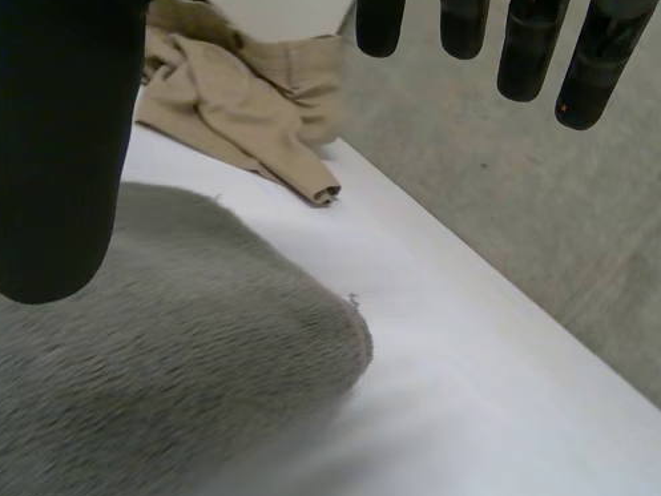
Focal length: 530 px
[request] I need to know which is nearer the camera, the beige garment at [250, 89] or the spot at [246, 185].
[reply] Closer: the spot at [246, 185]
